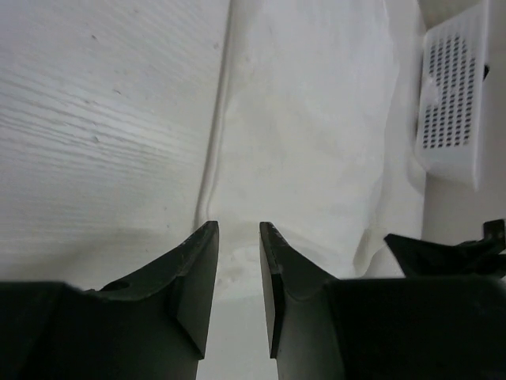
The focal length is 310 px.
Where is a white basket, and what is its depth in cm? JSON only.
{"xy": [448, 138], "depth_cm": 56.5}
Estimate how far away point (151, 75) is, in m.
0.162
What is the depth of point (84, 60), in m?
0.136
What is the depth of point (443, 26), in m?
0.613
